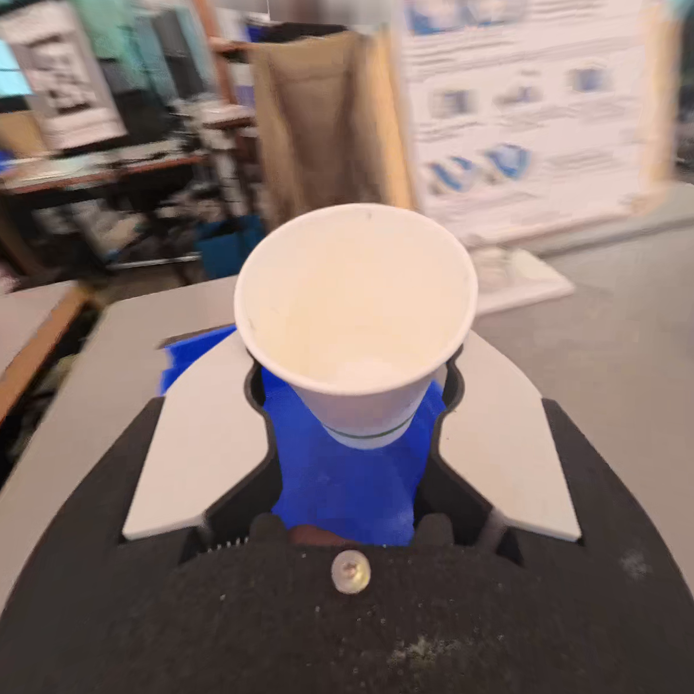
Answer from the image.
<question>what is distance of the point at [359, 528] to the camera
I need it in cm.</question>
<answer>27.0 cm.</answer>
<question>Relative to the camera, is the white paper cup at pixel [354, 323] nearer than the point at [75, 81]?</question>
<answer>Yes.</answer>
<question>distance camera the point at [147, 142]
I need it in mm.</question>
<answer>2368 mm.</answer>
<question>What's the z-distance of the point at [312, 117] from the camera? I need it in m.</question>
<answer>1.389 m.</answer>
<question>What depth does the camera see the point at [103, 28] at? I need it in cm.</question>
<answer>426.4 cm.</answer>
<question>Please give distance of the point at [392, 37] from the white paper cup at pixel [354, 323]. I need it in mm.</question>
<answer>321 mm.</answer>
